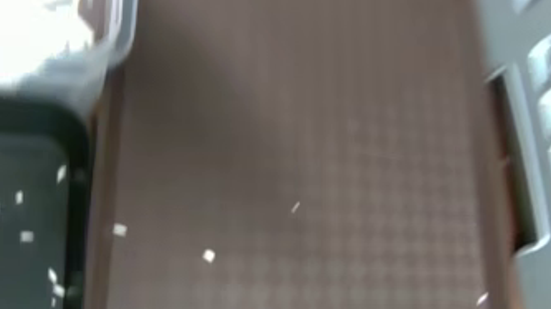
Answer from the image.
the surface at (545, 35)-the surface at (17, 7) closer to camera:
the surface at (17, 7)
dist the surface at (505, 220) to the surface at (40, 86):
34 centimeters
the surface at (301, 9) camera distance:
42 centimeters
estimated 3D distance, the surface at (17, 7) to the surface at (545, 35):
36 centimeters
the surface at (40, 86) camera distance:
28 centimeters
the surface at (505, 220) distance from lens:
42 centimeters
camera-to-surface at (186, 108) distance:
36 centimeters
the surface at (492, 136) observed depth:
44 centimeters
